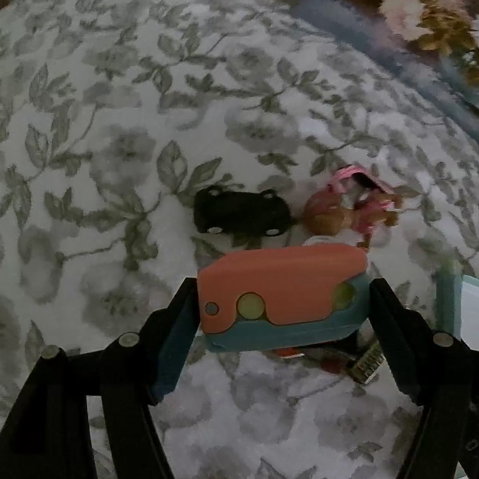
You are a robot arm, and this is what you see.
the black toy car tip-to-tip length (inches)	3
